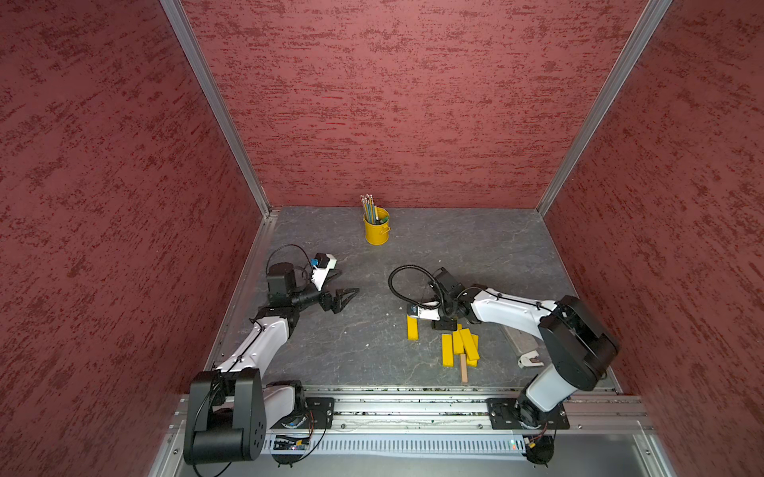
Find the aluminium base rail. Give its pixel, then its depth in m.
(380, 409), 0.774 m
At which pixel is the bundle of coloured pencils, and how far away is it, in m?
(370, 210), 1.040 m
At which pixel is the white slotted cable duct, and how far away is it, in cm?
(353, 443), 71.7 cm
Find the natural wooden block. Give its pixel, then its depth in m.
(463, 361), 0.826 m
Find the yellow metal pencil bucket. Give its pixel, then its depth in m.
(376, 233), 1.061 m
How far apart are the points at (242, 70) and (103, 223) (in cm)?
55.3
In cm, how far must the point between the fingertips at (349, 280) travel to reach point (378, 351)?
23.4
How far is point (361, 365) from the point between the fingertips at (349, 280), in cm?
25.0
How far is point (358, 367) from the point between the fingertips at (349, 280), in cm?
25.2
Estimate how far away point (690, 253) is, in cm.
64.9
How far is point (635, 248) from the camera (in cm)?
79.6
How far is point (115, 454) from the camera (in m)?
0.592
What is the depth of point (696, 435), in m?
0.635
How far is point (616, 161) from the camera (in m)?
0.867
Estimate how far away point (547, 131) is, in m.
0.991
